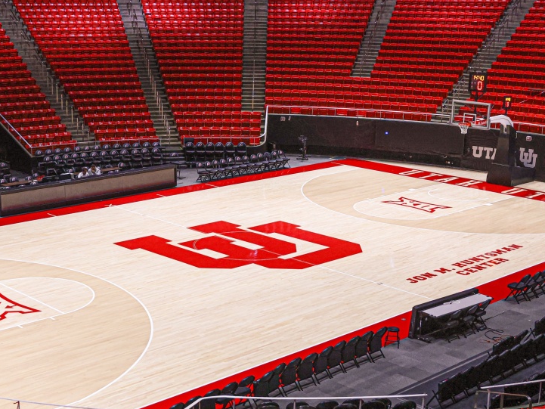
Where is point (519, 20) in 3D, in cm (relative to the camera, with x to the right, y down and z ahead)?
(994, -743, 3288)

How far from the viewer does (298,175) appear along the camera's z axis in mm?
27534

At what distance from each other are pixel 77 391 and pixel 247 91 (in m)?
21.8

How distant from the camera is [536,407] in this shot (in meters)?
10.4

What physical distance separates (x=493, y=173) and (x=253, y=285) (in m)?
12.9

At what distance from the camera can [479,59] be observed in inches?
1251

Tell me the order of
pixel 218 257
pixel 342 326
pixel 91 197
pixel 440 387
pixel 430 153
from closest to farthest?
pixel 440 387
pixel 342 326
pixel 218 257
pixel 91 197
pixel 430 153

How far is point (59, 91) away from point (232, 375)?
19774mm

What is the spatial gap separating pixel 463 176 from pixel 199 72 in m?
11.2

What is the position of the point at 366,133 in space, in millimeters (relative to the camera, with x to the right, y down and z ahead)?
(3504, -2667, 30388)

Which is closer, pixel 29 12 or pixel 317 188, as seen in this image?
pixel 317 188

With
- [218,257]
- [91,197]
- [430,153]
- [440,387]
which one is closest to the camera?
[440,387]

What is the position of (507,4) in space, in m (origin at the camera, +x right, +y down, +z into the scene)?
(9.62, -8.22, 33.47)

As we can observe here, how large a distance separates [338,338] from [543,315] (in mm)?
4224

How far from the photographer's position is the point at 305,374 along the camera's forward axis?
12.1m

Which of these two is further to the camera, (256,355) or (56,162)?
(56,162)

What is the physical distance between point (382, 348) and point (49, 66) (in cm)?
2098

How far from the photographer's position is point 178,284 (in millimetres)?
16551

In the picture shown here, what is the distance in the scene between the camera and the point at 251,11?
117ft

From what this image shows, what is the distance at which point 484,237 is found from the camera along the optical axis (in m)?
20.5

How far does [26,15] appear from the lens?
105 feet

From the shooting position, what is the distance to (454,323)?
47.2ft

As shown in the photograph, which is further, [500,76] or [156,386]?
[500,76]
